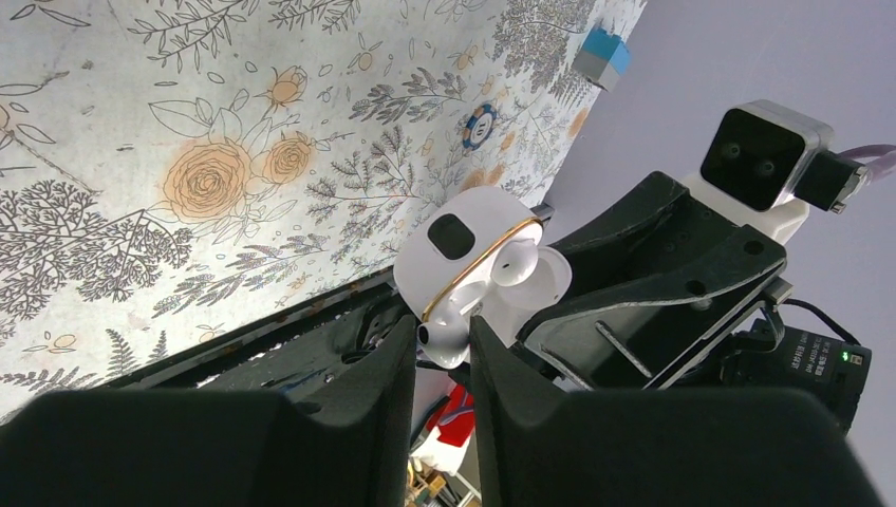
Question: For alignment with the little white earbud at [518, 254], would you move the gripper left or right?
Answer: right

